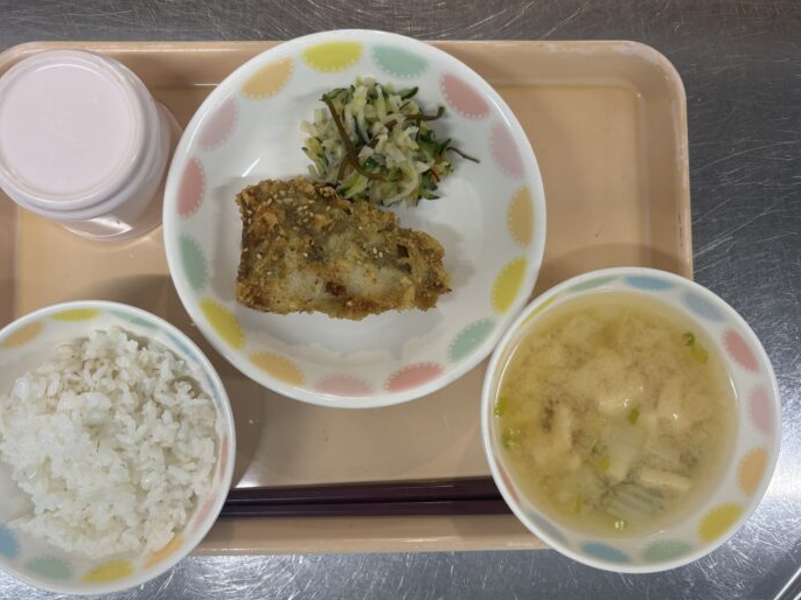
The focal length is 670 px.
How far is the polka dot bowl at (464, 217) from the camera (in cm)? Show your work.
Edges: (163, 217), (545, 217)
Actual size ~ 19.3 cm
Apparent size = 545 - 163 = 382 px
Distance = focal length * actual size / apparent size = 670 * 19.3 / 382 = 33.9 cm
